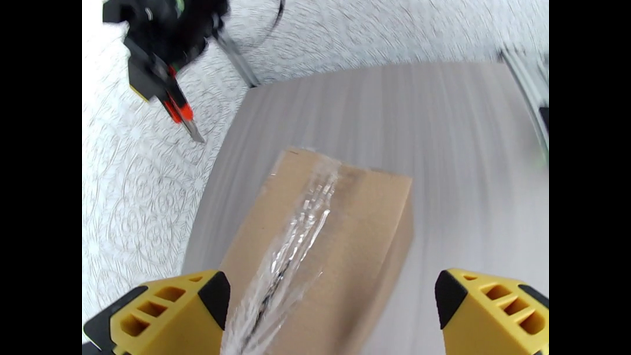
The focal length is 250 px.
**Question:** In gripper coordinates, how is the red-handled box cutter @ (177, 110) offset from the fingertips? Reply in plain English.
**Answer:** Looks like 171 mm to the left, 38 mm up and 177 mm forward.

